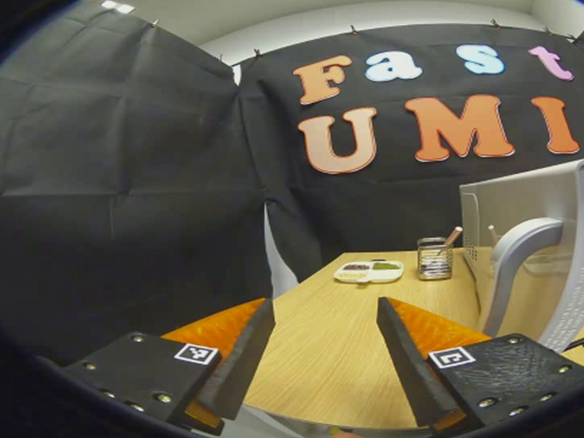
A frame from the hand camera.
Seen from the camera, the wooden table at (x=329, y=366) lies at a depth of 10 inches.
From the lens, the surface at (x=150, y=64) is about 31 inches away.
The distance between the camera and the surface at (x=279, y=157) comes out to 46 inches.
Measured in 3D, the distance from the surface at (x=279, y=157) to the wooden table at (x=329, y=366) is 41 inches.
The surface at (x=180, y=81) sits 37 inches from the camera.
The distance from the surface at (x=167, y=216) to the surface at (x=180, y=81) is 28 inches.
